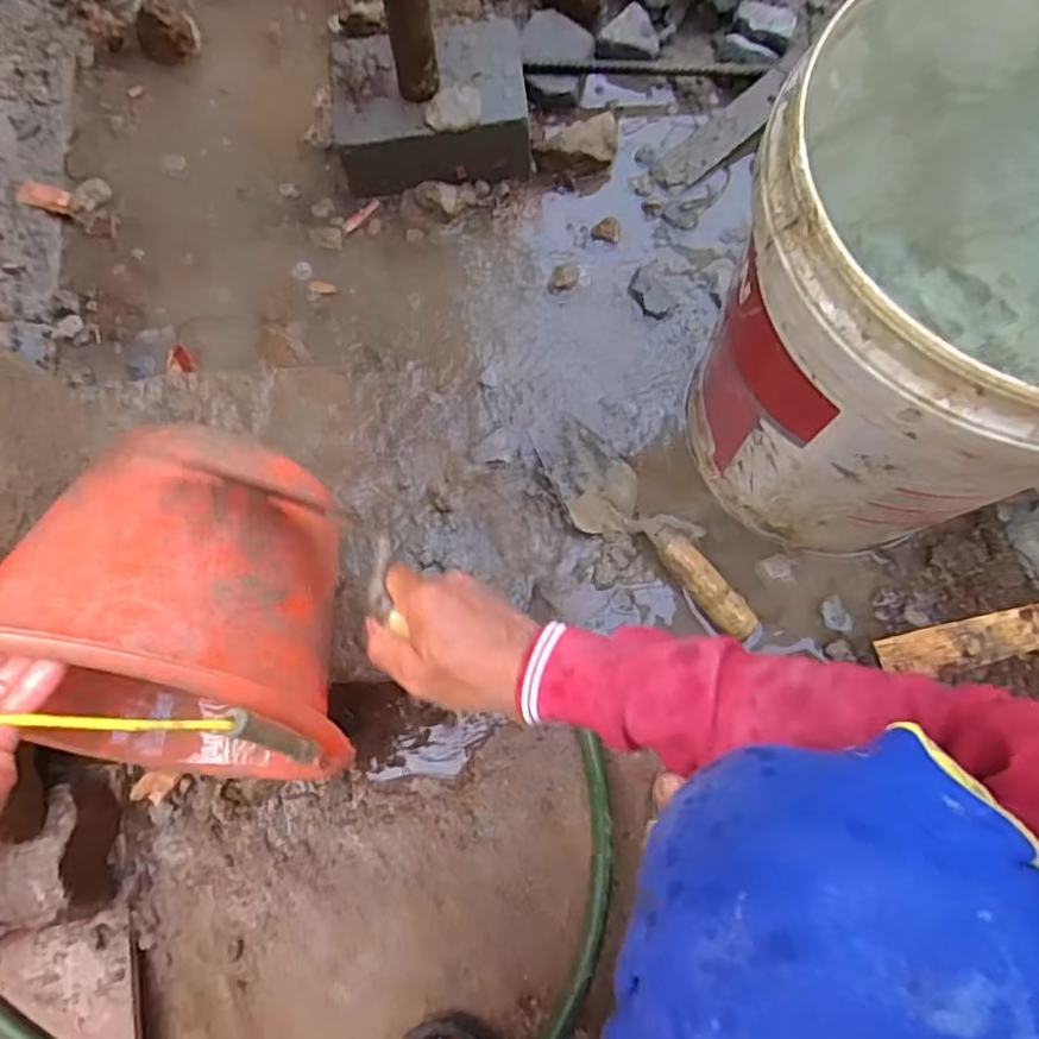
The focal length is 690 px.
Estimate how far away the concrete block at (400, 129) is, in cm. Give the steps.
Endpoints: (332, 124), (527, 101)
Actual size ≈ 21.5 cm
Size in the image = √((527 - 332)² + (124 - 101)²) = 196 px
Distance = focal length · actual size / size in the image = 690 · 21.5 / 196 = 75.7 cm
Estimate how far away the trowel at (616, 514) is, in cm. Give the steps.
Endpoints: (541, 435), (757, 630)
Actual size ≈ 27.9 cm
Size in the image = √((757 - 541)² + (630 - 435)²) = 291 px
Distance = focal length · actual size / size in the image = 690 · 27.9 / 291 = 66.2 cm
